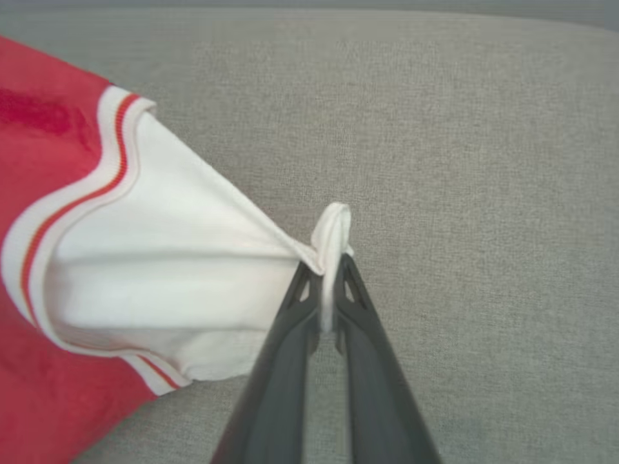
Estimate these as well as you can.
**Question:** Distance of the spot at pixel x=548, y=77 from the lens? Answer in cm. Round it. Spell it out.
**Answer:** twenty-four centimetres

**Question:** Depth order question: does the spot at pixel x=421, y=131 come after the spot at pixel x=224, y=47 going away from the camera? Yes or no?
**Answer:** no

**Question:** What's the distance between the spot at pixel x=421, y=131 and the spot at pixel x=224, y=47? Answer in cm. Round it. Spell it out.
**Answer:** eighteen centimetres

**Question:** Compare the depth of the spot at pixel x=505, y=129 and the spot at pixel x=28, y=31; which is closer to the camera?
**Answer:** the spot at pixel x=505, y=129

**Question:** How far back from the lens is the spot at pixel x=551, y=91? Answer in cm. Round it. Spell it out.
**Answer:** twenty-three centimetres

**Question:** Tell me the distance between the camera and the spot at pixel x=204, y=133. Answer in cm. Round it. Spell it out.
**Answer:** twenty-three centimetres

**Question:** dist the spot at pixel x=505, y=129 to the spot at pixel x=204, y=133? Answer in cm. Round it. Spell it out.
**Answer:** twenty-two centimetres

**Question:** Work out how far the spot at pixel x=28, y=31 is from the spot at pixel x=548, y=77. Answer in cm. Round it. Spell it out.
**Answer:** forty-six centimetres

